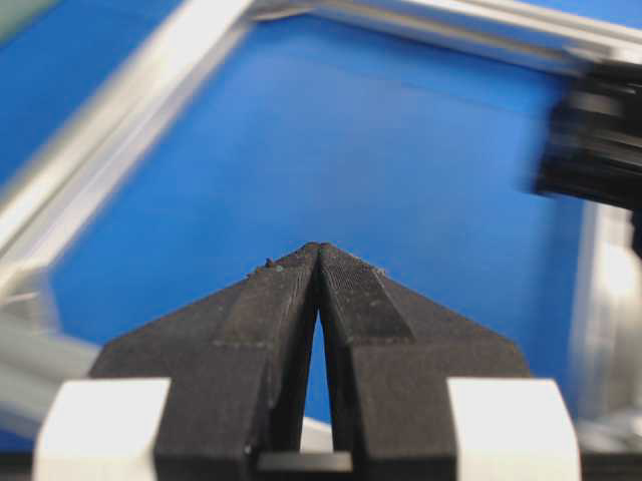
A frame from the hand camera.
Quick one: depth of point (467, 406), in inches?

2.6

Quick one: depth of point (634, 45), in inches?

15.5

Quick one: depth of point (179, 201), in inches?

12.8

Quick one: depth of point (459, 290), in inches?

11.8

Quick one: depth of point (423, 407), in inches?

2.7

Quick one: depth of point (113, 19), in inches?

16.9

